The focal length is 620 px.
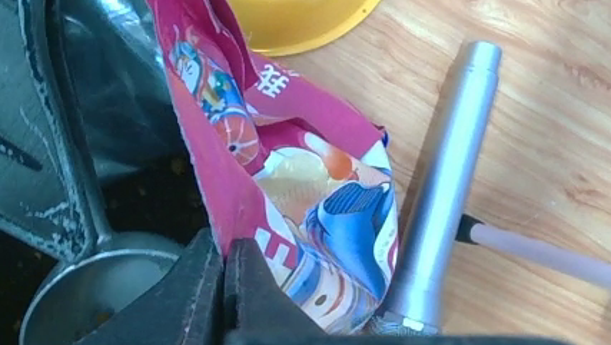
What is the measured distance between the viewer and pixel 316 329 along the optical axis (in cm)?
8.7

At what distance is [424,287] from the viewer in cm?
41.5

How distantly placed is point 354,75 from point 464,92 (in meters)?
0.08

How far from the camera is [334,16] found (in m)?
0.44

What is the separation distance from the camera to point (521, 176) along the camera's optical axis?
46.7cm

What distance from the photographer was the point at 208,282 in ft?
0.36

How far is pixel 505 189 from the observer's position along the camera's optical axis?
0.47 metres

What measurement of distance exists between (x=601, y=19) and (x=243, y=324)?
47.7cm

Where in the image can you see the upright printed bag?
[281, 161]

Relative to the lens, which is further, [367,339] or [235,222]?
[235,222]

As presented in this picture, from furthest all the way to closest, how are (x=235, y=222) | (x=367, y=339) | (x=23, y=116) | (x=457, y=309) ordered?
(x=457, y=309)
(x=23, y=116)
(x=235, y=222)
(x=367, y=339)

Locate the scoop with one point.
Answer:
[98,282]

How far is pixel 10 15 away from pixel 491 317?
39.6 centimetres

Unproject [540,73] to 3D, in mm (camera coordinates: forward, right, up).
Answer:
(474, 174, 74)

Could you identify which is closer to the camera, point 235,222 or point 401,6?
point 235,222

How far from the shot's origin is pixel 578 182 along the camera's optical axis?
47.2 centimetres

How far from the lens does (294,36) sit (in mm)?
440

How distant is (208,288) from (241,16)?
33.8 centimetres

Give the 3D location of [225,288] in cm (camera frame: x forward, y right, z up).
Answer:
(11.2, -1.5, -2.1)
